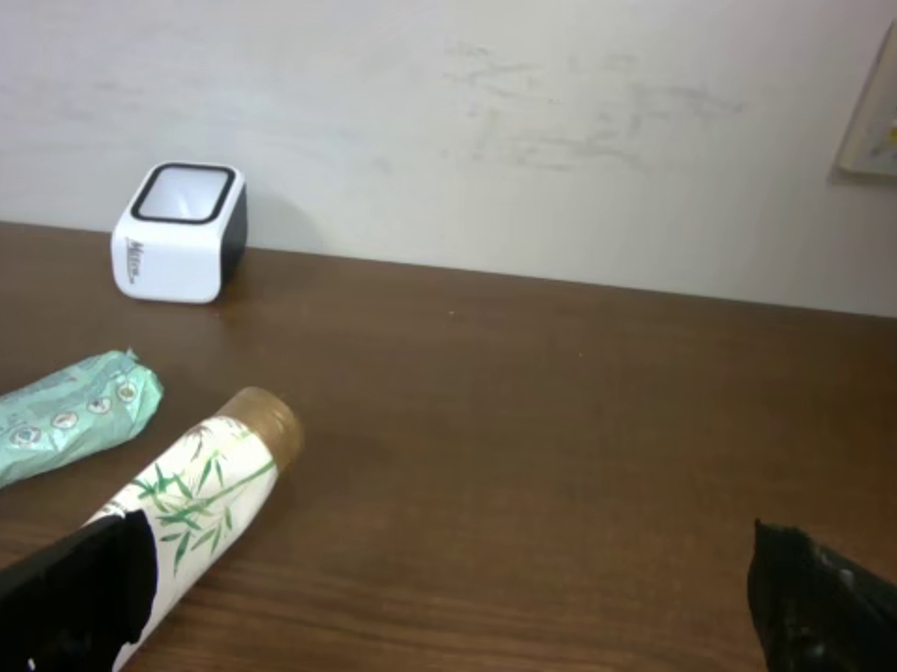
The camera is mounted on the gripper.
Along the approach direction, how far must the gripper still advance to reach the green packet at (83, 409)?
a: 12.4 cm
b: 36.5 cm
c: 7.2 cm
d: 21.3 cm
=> d: 21.3 cm
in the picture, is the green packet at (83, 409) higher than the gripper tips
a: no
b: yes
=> b: yes
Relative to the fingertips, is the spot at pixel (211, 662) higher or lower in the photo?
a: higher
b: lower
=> b: lower
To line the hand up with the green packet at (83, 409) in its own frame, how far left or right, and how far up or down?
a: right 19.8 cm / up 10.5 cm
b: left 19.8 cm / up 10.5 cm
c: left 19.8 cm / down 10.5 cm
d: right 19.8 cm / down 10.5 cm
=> c: left 19.8 cm / down 10.5 cm
